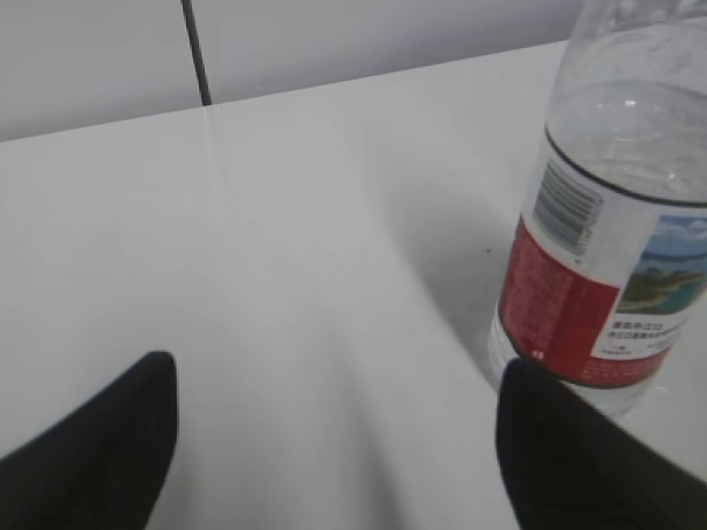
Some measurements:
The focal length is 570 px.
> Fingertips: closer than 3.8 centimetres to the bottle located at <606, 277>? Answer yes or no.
No
